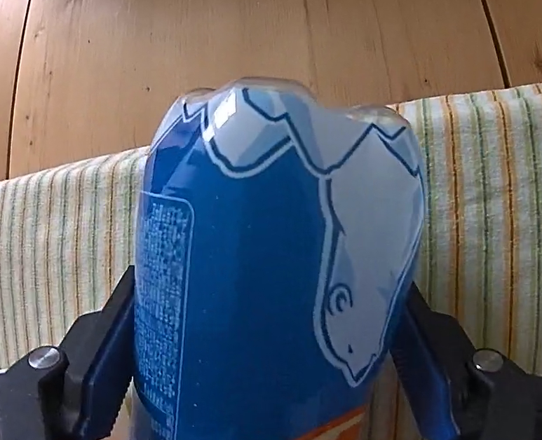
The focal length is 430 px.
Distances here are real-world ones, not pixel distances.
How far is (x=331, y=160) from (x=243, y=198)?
1.6 cm

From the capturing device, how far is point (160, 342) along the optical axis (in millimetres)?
78

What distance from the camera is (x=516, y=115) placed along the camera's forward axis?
0.126 metres

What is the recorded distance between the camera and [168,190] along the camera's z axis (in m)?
0.075

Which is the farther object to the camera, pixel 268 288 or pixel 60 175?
pixel 60 175

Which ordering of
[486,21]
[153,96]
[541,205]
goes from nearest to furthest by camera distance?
[541,205]
[486,21]
[153,96]

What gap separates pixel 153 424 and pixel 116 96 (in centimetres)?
53.5

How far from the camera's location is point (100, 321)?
8.6 centimetres

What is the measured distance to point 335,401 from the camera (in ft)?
0.241

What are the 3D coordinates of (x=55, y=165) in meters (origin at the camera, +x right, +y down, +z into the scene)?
(-0.311, -0.071, 0.568)

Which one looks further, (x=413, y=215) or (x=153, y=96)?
(x=153, y=96)

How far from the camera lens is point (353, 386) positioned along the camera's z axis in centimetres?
7.5

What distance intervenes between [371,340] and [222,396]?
0.028m

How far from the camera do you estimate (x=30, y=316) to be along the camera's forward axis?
0.180 meters

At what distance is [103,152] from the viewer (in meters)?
0.540

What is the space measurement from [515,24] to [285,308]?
482 mm

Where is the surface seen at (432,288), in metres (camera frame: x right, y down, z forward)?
(0.052, 0.023, 0.133)

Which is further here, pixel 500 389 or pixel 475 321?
pixel 475 321

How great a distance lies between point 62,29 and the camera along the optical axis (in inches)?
22.91

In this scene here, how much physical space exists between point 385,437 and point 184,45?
19.82 inches

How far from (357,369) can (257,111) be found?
1.93 inches

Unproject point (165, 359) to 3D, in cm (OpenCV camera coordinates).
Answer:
(-2.0, 2.7, 7.8)

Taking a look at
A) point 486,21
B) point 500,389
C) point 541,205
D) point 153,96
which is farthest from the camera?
point 153,96
